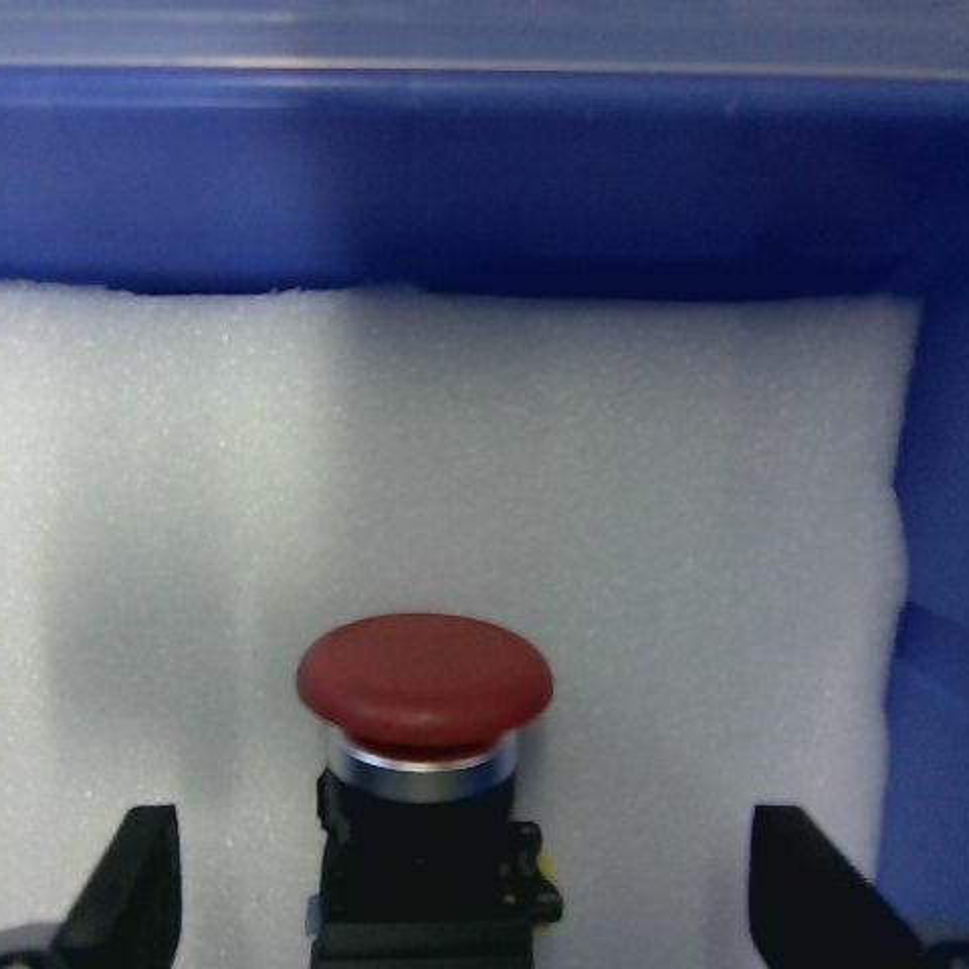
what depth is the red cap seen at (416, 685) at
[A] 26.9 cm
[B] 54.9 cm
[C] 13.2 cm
C
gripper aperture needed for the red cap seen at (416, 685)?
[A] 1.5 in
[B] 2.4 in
A
